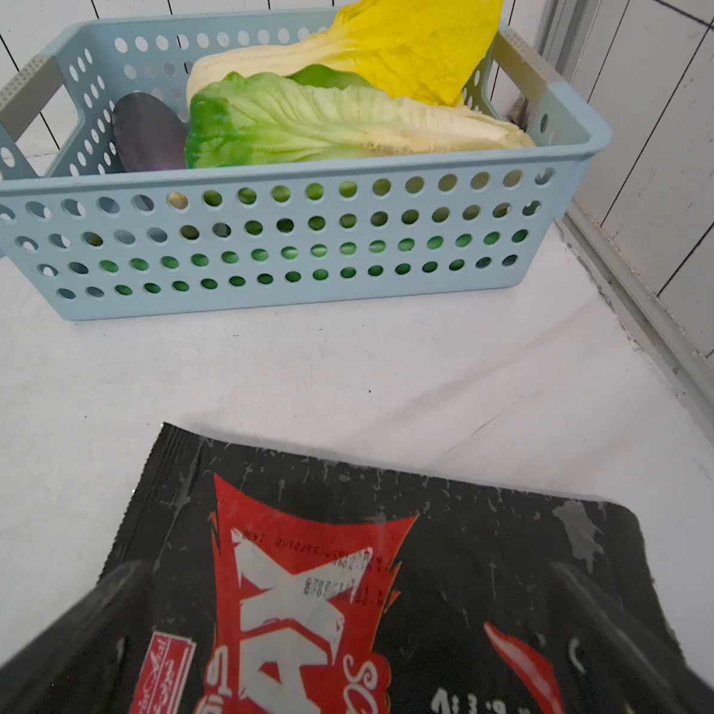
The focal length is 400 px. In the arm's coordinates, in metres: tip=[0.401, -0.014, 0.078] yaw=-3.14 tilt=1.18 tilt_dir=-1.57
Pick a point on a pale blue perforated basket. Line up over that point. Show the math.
Pale blue perforated basket: at (274, 247)
Where the gripper would land: (350, 623)
Offset right in the image: about -0.038 m
Offset up in the image: about 0.142 m
Image right, in the arm's axes = (cos(yaw), sin(yaw)) = (cos(-3.14), sin(-3.14)) = (-1.000, -0.002)
Image up, in the arm's axes = (-sin(yaw), cos(yaw)) = (0.002, -1.000)
Move = offset right * image right + offset up * image up = -0.038 * (-1.000, -0.002) + 0.142 * (0.002, -1.000) = (0.038, -0.142) m
Target = tip + move = (0.401, -0.014) + (0.038, -0.142) = (0.439, -0.156) m
Distance to move = sqrt(0.038^2 + (-0.142)^2) = 0.147 m
Lined up before the move (within 0.02 m)? 0.147 >= 0.02, so no
